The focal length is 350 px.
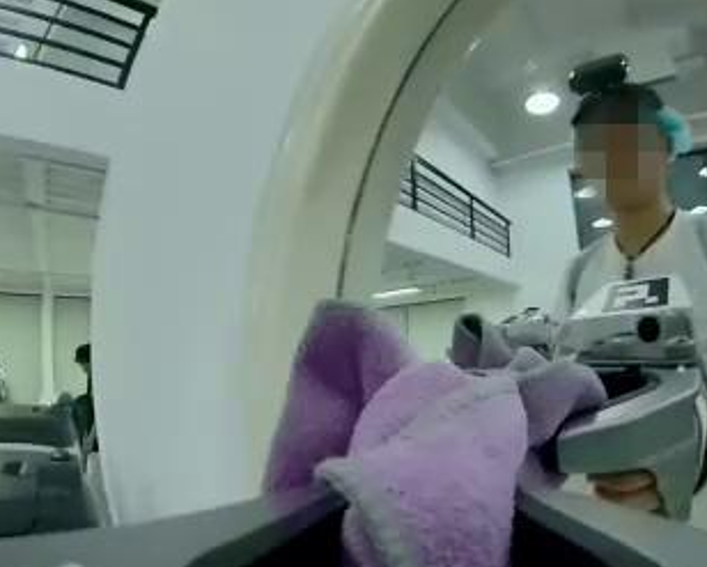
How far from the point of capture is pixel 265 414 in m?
0.20

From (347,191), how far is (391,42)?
8.2cm

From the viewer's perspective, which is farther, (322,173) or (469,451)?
(322,173)

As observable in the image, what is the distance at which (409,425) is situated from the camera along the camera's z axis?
0.09 m

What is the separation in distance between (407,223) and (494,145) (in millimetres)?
2720

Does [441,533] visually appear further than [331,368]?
No

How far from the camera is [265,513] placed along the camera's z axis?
0.243 feet

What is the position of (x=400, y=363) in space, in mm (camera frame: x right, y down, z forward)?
(15, 27, 114)

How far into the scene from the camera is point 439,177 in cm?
442.5

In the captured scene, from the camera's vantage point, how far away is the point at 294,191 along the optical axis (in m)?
0.18

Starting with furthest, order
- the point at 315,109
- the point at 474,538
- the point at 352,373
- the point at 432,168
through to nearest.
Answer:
the point at 432,168
the point at 315,109
the point at 352,373
the point at 474,538

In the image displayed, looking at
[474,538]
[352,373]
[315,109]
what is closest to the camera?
[474,538]

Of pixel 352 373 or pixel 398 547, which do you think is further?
pixel 352 373

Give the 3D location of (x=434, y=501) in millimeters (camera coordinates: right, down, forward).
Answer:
(18, 53, 73)

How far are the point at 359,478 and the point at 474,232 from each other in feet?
16.79

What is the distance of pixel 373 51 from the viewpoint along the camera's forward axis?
166 mm

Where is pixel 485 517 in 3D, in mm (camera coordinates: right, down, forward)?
(30, 58, 70)

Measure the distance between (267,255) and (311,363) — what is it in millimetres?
95

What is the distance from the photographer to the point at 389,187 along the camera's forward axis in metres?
0.20

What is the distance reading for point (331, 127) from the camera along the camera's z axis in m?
0.17

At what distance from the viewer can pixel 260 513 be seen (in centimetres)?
7.4

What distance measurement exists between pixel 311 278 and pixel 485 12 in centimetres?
18.5

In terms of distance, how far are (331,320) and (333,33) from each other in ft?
0.53
